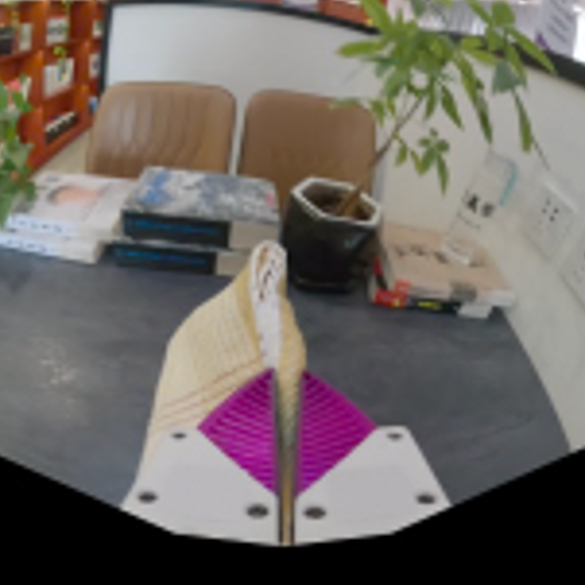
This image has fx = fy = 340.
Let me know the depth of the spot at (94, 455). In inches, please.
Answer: 9.4in.
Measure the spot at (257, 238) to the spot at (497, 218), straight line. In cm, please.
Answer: 43.8cm.
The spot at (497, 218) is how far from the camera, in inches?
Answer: 20.8in.
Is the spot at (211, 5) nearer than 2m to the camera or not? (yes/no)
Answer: Yes.
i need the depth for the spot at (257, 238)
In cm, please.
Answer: 42.4cm.
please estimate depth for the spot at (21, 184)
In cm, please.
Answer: 37.5cm.
